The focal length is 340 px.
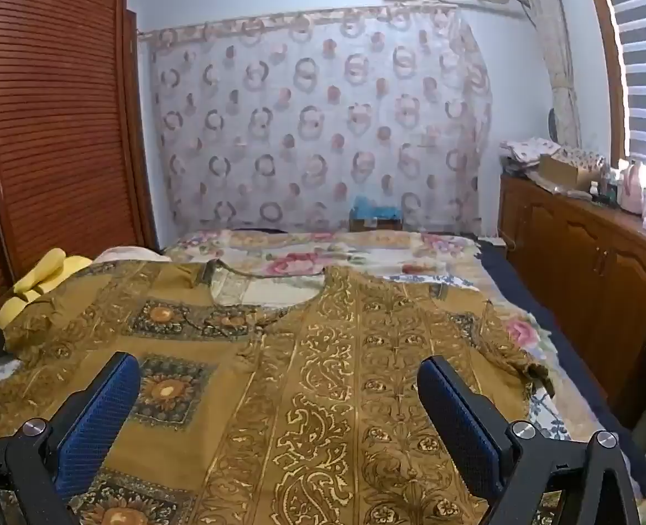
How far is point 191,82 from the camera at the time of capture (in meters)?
1.941

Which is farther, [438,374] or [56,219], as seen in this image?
[56,219]

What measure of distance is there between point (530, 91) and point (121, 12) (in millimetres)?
2457

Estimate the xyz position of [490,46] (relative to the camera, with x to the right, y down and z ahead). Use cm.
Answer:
(117.5, -140.7, 173.4)

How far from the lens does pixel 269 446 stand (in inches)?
9.46

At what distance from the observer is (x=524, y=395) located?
270 mm

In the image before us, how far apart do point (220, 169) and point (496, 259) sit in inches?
69.77

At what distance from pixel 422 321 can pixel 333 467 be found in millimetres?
222

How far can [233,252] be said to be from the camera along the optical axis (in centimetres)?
143.0

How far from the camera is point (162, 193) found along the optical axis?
2246mm

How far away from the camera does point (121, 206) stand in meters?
1.220

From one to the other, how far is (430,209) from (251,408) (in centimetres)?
208.8

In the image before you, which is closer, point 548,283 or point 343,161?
point 548,283

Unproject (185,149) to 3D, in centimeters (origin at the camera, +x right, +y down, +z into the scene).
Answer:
(-93.4, -79.0, 212.3)

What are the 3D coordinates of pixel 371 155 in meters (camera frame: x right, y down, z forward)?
(0.321, -0.683, 2.099)

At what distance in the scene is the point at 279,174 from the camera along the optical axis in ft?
7.115

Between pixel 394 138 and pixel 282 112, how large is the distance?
2.415 feet

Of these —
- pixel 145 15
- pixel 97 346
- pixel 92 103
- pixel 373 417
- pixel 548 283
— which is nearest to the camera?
pixel 373 417

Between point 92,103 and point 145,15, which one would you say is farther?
point 145,15

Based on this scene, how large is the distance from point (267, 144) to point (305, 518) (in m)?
2.162

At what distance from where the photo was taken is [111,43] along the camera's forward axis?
986mm

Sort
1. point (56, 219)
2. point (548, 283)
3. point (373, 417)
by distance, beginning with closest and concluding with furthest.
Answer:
point (373, 417) → point (56, 219) → point (548, 283)

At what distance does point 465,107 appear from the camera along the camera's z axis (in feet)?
6.230
